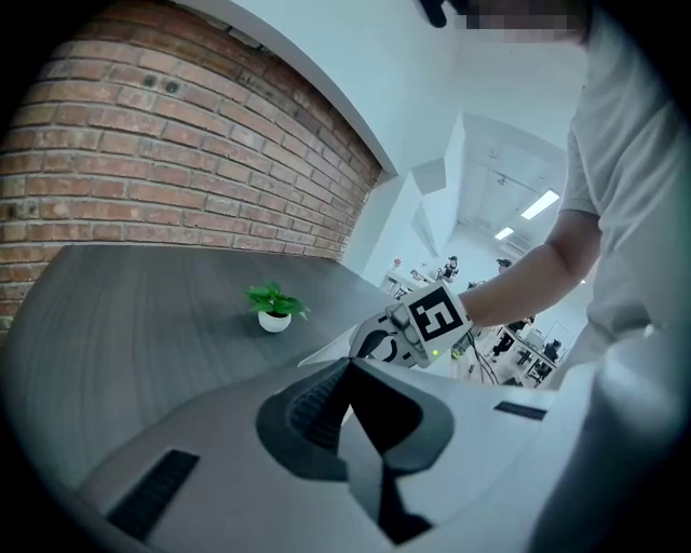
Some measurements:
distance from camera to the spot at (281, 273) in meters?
approx. 0.536m
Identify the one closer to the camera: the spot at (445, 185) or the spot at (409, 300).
the spot at (409, 300)
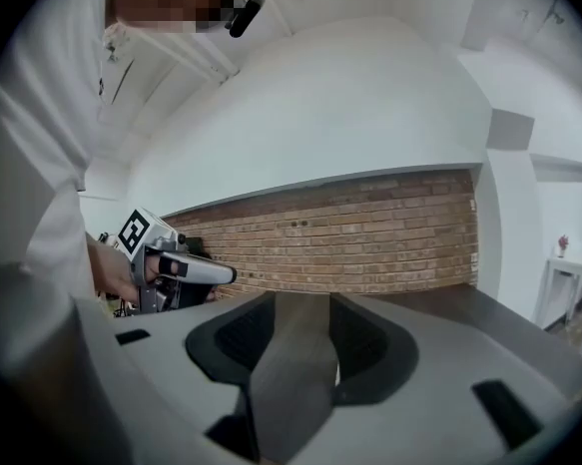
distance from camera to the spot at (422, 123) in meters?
approx. 0.483m
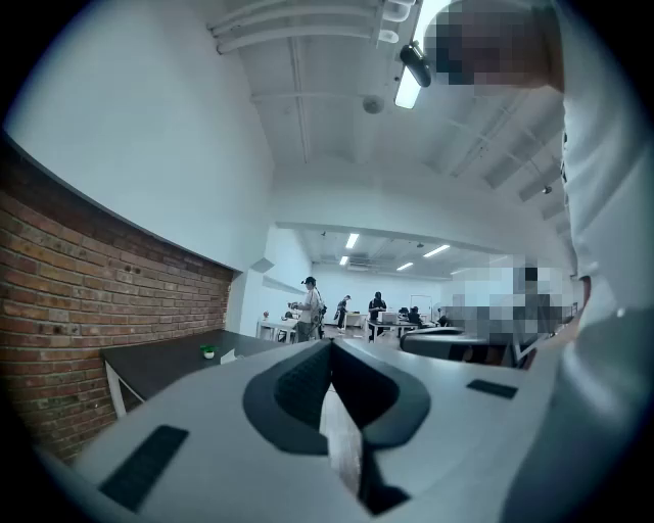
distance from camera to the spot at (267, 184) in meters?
approx. 1.906m
